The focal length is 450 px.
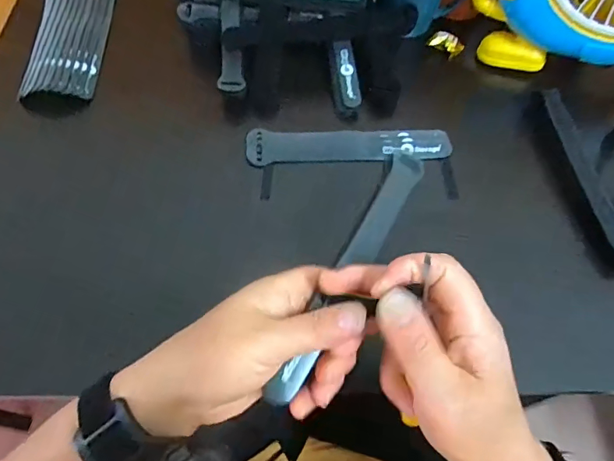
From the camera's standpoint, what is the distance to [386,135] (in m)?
0.455

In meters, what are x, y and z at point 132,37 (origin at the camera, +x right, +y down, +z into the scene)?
(-0.200, -0.221, 0.515)

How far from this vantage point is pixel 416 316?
234mm

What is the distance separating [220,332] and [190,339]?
0.064ft

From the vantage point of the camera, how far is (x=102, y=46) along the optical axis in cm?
50.5

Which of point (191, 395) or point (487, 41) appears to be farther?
point (487, 41)

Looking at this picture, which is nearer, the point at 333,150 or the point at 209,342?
the point at 209,342

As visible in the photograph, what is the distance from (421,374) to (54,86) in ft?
1.465

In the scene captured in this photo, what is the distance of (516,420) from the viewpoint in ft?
0.769

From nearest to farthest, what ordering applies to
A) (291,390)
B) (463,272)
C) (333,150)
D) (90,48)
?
(463,272)
(291,390)
(333,150)
(90,48)

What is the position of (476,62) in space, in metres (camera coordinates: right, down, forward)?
(0.197, -0.195, 0.522)

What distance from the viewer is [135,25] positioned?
52.3 cm

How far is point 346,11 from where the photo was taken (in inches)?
18.76

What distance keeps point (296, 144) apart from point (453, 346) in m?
0.271

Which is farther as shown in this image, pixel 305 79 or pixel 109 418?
pixel 305 79

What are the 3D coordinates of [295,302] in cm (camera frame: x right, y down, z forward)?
(-0.7, 4.5, 28.1)

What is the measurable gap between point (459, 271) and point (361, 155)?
0.741 ft

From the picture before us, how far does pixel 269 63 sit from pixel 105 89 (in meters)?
0.176

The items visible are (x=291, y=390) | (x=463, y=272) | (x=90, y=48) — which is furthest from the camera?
(x=90, y=48)

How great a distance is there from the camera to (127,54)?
0.504 metres

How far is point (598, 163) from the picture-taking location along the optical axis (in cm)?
47.3

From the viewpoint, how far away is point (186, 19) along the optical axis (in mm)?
484

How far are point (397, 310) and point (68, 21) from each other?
50.3 cm
